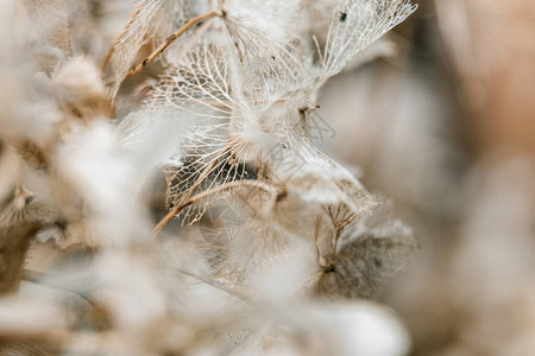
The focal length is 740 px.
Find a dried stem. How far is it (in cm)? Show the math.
Pixel: (207, 195)
Edges: (152, 231), (265, 183)
Size in the image = √((265 - 152)² + (231 - 183)²) = 123 px
Real size ≈ 1.6 cm
Distance = focal length × real size / size in the image = 740 × 1.6 / 123 = 9.6 cm
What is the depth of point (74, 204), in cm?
9.1
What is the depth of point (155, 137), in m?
0.09
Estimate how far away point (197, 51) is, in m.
0.10
